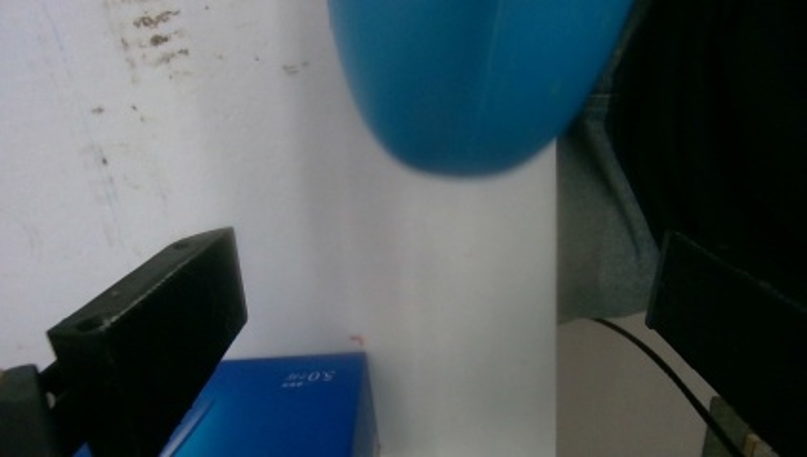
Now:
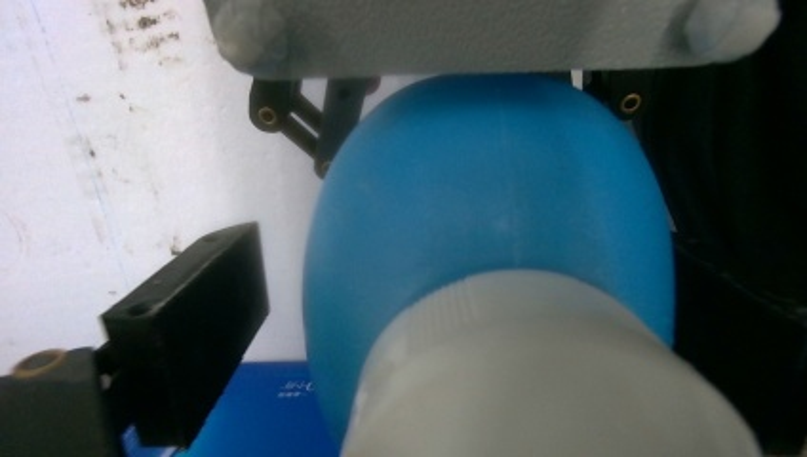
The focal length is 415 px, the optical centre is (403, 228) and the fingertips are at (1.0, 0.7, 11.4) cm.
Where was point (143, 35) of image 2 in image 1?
[155, 51]
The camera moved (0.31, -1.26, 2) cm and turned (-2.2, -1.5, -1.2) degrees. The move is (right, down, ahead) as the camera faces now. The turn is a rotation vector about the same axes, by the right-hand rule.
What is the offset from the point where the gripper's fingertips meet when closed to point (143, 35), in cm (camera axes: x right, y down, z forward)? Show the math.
Match in image 1: (155, 51)
Lens distortion: small
Without the rotation = (155, 51) rotated by (2.2, 1.5, 1.2) degrees = (169, 30)
Parallax in x = 169 - 143 = 26 px
Pixels from centre = 169 - 403 = -234 px
Depth = (focal length · move right - pixels from centre · move ahead) / parallax = (415 · 0.31 - (-234) · 2) / 26 = (128.65 - (-468)) / 26 = 596.65 / 26 = 22.9 cm
Right of the camera ≈ -14.5 cm
Down from the camera ≈ -10.9 cm
Offset = (right, down, depth) - fingertips = (-14.5, -10.9, 22.9) - (1.0, 0.7, 11.4) = (-15.5, -11.6, 11.5) cm
Would the fingertips close on that exact spot? no
